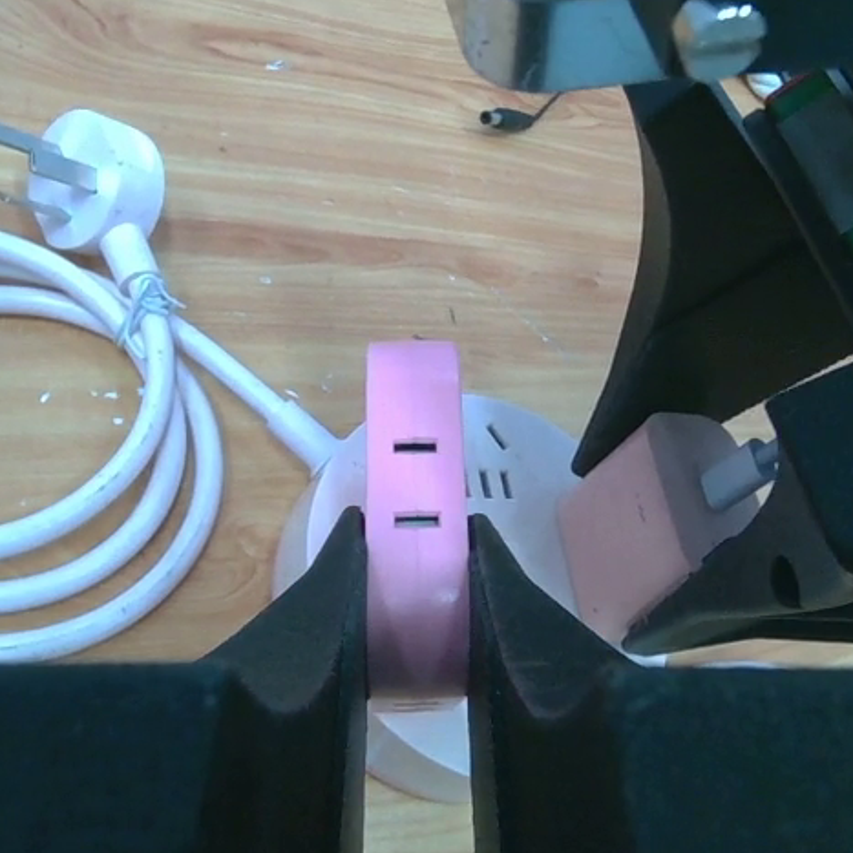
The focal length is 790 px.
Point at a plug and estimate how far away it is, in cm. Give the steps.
Position in the image: (90, 198)
Opposite edges: (22, 208), (164, 192)
Apparent size = √((164 − 22)² + (208 − 192)²) = 143 px
Physical size ≈ 3.8 cm
Depth = focal length × physical size / apparent size = 790 × 3.8 / 143 = 21.0 cm
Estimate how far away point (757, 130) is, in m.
0.100
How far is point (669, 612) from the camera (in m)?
0.161
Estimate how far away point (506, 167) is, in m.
0.325
